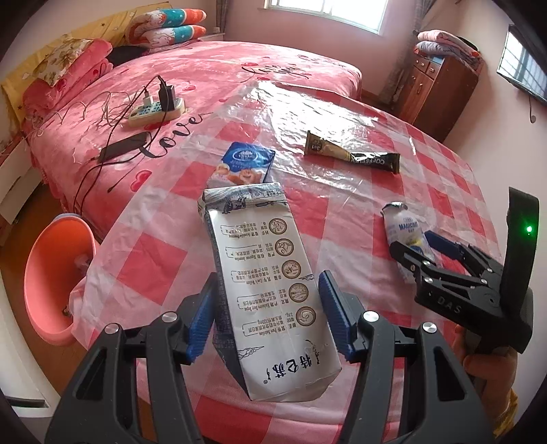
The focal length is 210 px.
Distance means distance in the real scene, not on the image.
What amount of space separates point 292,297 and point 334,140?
27.1 centimetres

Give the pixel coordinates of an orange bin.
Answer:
(51, 283)

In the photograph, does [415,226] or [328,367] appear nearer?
[328,367]

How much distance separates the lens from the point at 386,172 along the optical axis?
0.894 feet

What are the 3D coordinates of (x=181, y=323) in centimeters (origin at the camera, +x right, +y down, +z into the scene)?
(-3.5, 3.9, 7.0)

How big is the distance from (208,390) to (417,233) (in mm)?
251

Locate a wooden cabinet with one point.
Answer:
[441, 85]

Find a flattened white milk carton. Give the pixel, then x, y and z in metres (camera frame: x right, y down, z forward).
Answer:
(270,283), at (0.000, 0.032, 0.108)

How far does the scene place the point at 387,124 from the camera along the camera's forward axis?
0.367m

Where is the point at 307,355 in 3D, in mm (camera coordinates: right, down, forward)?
(18, 66, 89)

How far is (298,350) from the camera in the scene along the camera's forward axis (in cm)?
9.0

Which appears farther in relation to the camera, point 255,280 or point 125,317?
point 125,317

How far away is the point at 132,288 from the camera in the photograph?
15.1cm

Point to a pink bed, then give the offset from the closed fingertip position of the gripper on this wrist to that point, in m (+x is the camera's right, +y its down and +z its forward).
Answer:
(212, 68), offset (-0.262, -0.731, 0.599)

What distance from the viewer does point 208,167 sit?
9.40 inches

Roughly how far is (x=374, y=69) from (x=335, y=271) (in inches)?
103.66

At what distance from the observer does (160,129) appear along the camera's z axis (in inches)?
17.63

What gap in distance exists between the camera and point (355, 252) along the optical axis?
195mm

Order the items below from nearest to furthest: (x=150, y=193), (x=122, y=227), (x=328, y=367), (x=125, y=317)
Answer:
(x=328, y=367), (x=125, y=317), (x=122, y=227), (x=150, y=193)

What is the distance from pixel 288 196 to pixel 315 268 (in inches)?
3.34

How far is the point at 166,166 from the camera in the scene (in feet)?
0.772

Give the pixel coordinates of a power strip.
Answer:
[155, 109]
